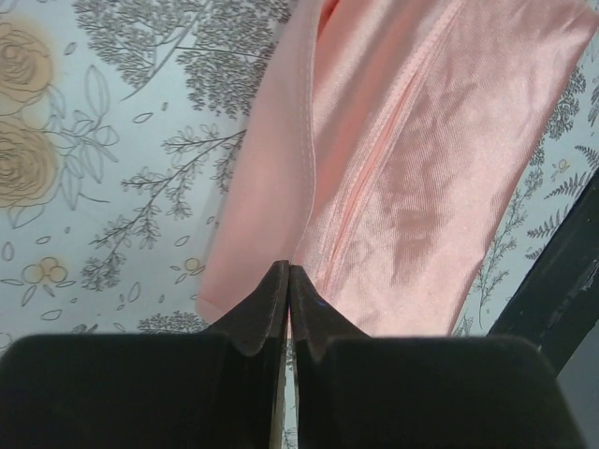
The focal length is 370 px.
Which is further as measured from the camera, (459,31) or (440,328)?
(440,328)

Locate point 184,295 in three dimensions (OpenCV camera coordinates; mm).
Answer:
(-58, 36, 198)

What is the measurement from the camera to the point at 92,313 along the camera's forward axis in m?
0.184

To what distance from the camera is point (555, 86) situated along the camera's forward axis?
0.769ft

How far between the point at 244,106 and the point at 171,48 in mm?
41

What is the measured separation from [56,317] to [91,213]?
0.183ft

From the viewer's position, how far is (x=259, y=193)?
0.186 meters

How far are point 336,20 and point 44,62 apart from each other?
133mm

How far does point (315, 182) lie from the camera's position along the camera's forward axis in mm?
200

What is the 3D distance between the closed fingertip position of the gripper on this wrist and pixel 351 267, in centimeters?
8.6

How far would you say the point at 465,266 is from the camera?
0.255m

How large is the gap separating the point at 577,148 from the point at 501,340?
316mm

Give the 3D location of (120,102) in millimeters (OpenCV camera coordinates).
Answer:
(-76, -56, 162)

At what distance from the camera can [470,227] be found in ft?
0.799

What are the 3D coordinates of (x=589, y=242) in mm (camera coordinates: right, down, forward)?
(256, 13, 312)

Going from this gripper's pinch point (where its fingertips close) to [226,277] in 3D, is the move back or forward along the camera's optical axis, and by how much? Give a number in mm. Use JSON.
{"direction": "forward", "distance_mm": 47}

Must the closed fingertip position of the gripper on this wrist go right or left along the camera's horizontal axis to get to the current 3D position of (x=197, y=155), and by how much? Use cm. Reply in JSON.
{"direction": "left", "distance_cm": 4.5}

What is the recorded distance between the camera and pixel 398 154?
0.213m

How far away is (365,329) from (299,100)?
15.1 cm

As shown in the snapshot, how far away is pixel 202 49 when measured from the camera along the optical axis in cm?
16.7

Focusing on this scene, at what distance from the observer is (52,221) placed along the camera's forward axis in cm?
16.6

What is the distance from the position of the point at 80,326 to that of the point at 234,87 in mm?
142

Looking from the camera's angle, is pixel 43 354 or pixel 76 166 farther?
pixel 76 166

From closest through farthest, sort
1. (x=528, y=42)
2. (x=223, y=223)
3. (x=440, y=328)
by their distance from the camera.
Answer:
(x=223, y=223)
(x=528, y=42)
(x=440, y=328)

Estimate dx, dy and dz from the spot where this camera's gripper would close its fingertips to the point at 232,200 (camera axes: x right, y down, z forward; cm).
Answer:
(-2.9, -3.2, 3.9)

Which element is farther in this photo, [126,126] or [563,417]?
[126,126]

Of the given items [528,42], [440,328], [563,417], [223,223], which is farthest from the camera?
[440,328]
